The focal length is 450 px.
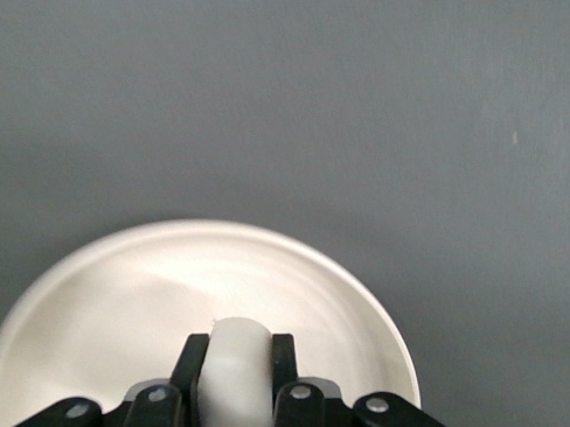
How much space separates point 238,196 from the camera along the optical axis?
213mm

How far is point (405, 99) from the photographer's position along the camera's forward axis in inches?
8.18

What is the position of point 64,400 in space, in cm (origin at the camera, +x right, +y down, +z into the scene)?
(-5.6, 4.7, 11.2)

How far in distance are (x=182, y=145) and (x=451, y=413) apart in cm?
19.7

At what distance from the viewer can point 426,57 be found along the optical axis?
0.670ft

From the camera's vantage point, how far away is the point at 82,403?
0.369 ft

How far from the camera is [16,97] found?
0.20 meters

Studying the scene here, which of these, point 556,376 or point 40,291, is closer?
point 40,291

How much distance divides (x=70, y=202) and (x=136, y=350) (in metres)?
0.08

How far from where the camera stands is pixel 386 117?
0.685 feet

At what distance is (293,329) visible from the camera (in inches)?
8.78

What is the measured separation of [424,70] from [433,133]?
0.03 m

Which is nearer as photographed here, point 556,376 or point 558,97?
point 558,97

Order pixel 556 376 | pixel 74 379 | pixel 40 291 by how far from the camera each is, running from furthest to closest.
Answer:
1. pixel 556 376
2. pixel 74 379
3. pixel 40 291

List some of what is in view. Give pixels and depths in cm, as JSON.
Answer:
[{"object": "bun", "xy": [236, 372], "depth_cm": 13.4}, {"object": "plate", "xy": [126, 299], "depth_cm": 21.2}]

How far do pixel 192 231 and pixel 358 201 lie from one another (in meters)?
0.08

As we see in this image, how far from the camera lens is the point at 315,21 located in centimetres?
19.8

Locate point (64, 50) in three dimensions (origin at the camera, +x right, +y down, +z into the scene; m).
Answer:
(-0.097, -0.072, 0.194)
